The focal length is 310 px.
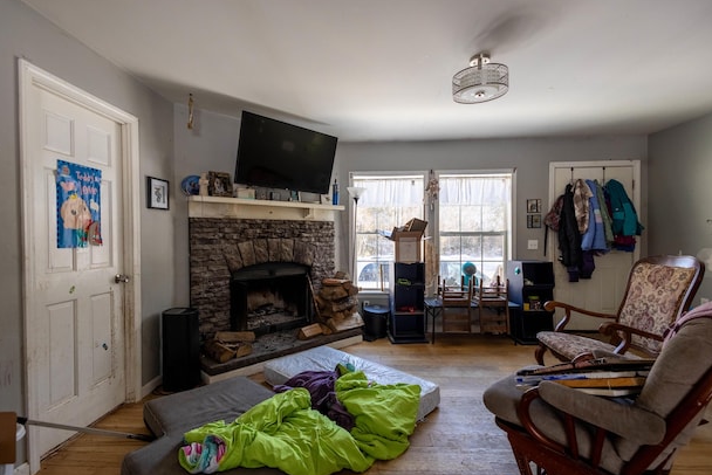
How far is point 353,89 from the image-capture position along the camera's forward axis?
2534 millimetres

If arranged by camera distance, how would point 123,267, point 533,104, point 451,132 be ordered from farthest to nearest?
point 451,132 > point 533,104 > point 123,267

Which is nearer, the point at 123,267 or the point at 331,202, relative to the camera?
the point at 123,267

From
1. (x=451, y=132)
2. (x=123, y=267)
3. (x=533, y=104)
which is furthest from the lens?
(x=451, y=132)

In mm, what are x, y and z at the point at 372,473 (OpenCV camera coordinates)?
(87, 1230, 1603)

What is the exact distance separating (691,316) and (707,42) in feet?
6.21

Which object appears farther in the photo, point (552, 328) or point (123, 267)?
point (552, 328)

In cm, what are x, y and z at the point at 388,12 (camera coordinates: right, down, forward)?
(17, -119, 166)

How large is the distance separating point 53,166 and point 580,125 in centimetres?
462

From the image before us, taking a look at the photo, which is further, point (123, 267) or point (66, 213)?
point (123, 267)

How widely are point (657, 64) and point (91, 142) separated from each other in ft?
12.7

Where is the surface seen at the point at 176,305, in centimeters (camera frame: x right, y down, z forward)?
(-158, 60, 268)

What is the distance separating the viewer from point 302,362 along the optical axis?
2.65 meters

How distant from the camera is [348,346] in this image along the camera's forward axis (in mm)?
3451

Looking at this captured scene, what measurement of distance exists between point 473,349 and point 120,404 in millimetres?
3223

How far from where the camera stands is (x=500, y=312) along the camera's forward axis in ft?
12.1

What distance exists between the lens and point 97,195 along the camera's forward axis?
206 cm

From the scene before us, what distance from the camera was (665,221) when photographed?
3.65 metres

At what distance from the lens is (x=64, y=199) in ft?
6.00

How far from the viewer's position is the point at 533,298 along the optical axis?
360 cm

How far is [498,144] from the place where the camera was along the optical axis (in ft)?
13.0

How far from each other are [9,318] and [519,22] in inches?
120

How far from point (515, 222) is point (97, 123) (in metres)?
4.22
